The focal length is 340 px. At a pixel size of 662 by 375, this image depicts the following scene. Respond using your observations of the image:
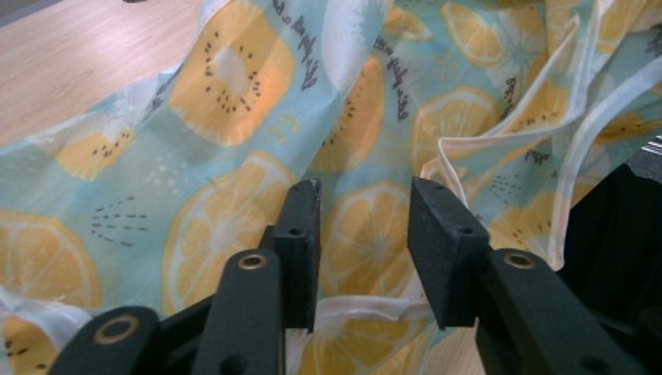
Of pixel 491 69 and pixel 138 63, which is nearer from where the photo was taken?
pixel 491 69

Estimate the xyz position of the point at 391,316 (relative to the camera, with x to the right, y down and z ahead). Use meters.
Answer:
(0.018, 0.038, 0.100)

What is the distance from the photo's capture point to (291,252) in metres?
0.07

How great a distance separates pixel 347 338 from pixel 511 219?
89mm

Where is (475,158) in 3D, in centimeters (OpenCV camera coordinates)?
(5.3, -1.1, 12.4)

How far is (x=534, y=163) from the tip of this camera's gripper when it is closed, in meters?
0.08

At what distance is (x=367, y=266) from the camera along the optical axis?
114 mm

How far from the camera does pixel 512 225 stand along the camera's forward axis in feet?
0.47

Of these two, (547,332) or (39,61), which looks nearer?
(547,332)

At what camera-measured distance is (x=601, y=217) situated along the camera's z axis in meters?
0.26

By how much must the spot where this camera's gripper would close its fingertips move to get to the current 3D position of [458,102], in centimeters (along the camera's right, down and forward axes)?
(4.2, -4.2, 2.3)

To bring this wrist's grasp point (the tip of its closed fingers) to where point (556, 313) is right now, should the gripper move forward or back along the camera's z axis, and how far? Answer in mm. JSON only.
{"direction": "back", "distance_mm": 61}

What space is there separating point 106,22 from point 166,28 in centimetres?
8.3

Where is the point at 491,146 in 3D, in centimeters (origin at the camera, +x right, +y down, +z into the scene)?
(5.8, -1.5, 12.2)

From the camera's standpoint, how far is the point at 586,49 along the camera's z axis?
12.6 centimetres

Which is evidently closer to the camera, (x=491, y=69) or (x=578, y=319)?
(x=578, y=319)

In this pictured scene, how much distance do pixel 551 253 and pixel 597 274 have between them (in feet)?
0.49

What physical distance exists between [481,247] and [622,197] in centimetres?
27.7

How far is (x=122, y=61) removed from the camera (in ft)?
1.10

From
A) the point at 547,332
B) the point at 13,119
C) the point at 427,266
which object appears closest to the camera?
the point at 547,332

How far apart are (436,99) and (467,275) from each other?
85mm

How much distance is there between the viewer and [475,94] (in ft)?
0.45

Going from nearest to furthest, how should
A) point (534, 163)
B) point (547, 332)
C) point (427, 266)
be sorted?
point (547, 332)
point (427, 266)
point (534, 163)

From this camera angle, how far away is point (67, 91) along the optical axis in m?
0.31

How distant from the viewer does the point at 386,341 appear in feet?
0.36

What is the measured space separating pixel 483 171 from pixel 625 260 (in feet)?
0.64

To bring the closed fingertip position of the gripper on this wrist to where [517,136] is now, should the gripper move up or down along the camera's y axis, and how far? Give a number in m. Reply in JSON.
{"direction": "up", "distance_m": 0.026}
